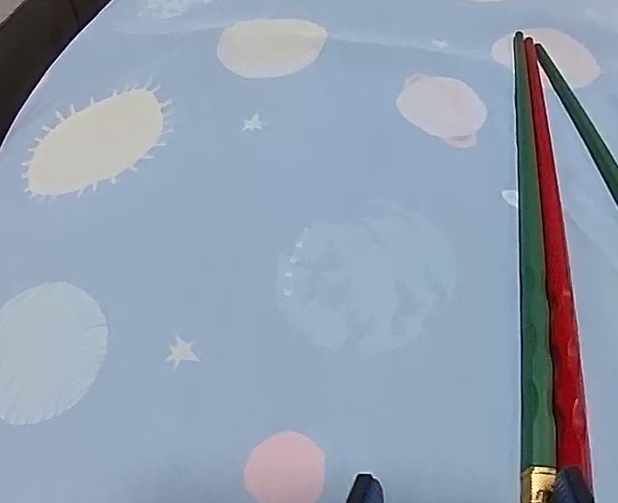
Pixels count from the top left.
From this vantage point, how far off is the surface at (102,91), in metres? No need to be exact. 0.24 m.
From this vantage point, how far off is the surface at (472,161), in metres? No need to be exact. 0.19 m.
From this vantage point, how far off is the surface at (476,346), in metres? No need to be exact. 0.14 m.
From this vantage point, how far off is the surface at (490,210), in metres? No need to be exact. 0.17 m.
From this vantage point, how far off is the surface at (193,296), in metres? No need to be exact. 0.16 m.
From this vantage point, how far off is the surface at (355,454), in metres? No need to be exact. 0.13 m.
